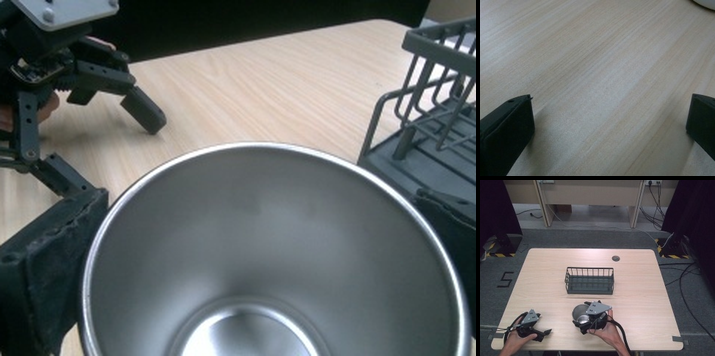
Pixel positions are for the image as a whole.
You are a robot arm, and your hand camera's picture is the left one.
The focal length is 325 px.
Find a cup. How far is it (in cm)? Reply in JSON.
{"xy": [269, 223], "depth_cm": 9.7}
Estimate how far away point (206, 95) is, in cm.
34.5
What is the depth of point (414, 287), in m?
0.074
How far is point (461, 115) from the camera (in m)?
0.240
